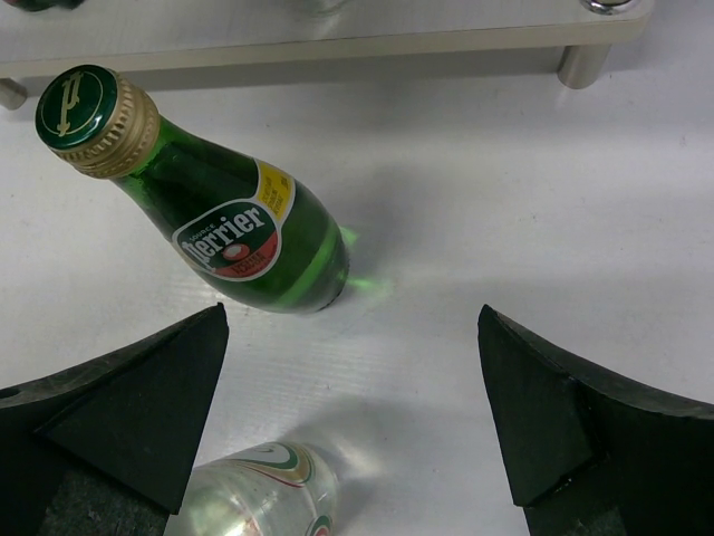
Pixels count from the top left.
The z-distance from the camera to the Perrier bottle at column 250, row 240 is 17.3 centimeters.
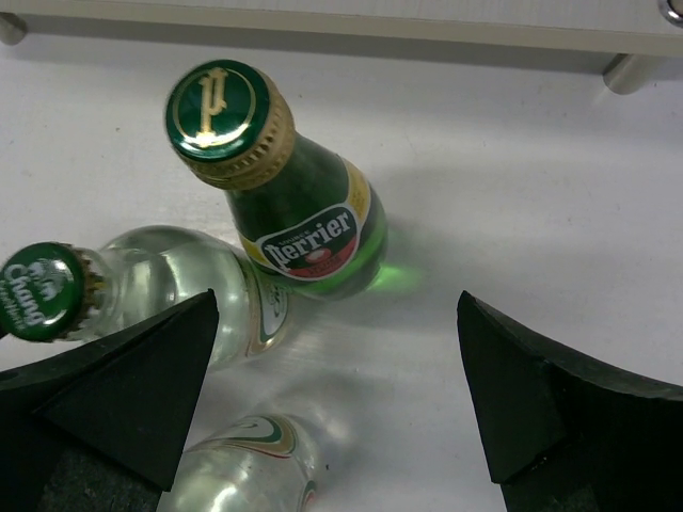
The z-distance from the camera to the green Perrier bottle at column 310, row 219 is 13.6 centimeters.
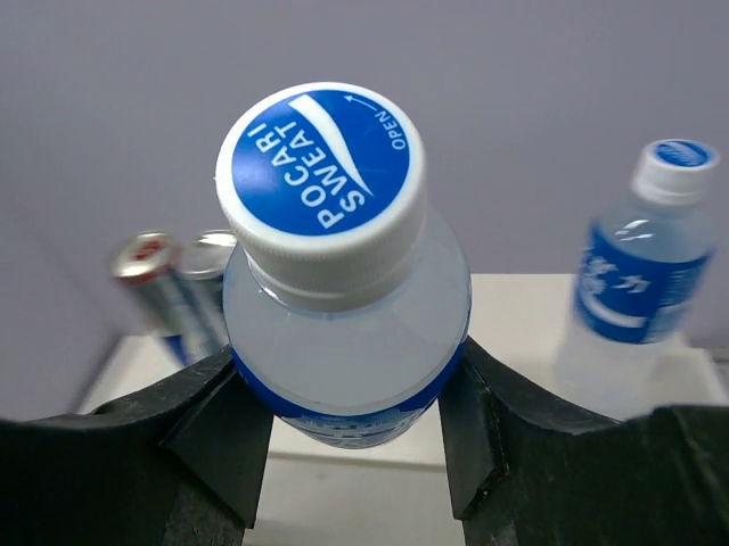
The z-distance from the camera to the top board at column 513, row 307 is 42.4 centimeters.
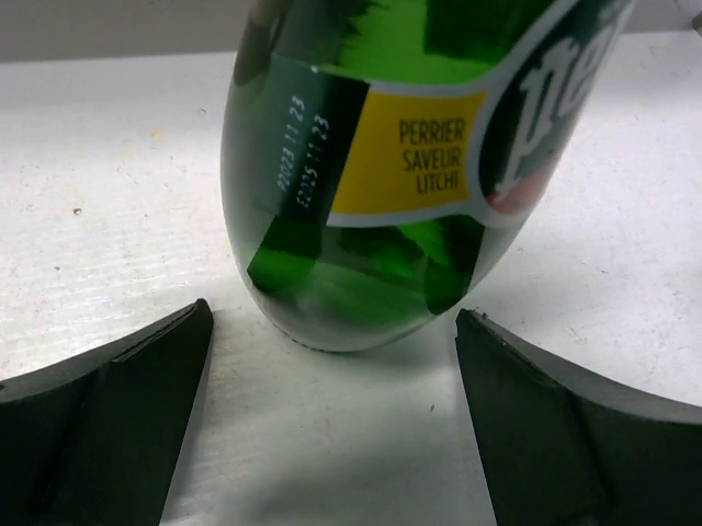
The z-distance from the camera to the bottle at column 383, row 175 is 7.4 centimeters.
